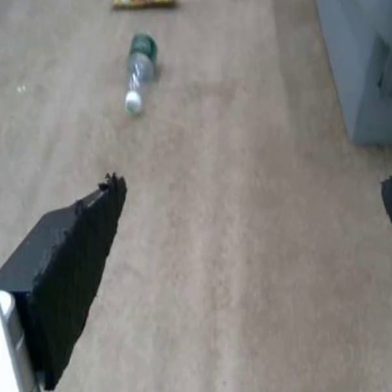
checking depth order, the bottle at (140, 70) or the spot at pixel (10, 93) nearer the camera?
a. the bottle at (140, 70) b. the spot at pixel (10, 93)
a.
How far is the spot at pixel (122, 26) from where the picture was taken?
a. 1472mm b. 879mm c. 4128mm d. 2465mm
b.
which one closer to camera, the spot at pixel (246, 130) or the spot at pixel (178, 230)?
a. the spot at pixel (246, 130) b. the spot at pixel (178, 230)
b.
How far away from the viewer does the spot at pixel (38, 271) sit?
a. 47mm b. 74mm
b.
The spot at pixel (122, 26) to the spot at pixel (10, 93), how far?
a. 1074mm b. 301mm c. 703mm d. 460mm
b.
